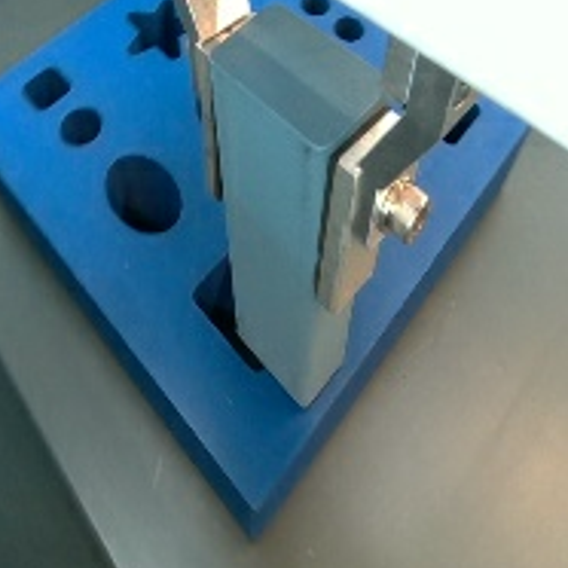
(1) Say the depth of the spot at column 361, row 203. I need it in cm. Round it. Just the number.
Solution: 11
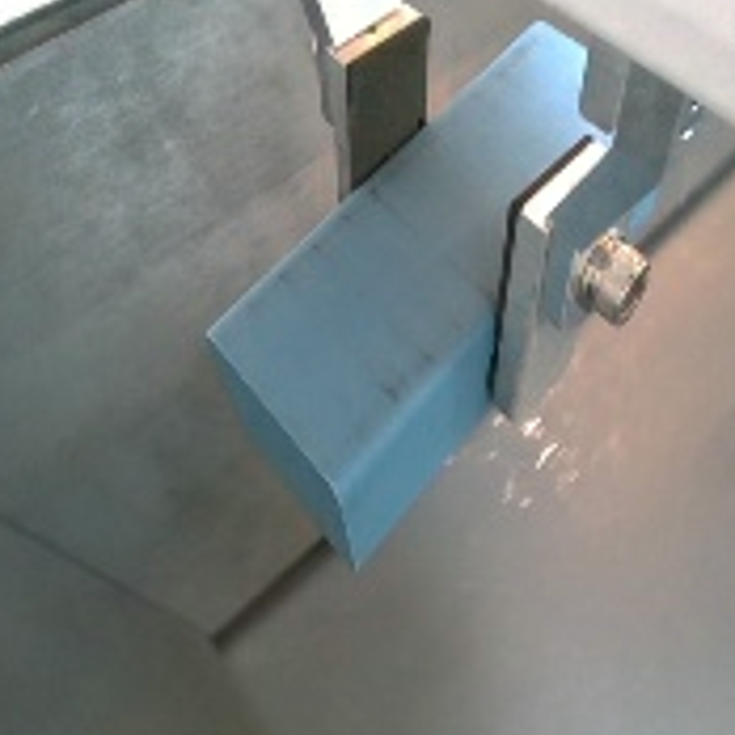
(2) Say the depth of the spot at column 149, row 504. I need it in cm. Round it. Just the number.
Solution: 29
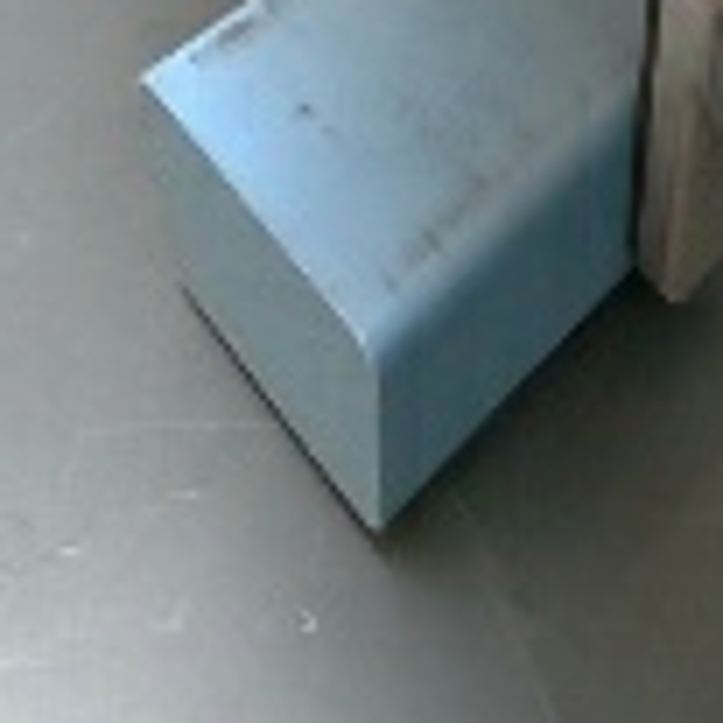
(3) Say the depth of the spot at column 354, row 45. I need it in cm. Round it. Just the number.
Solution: 12
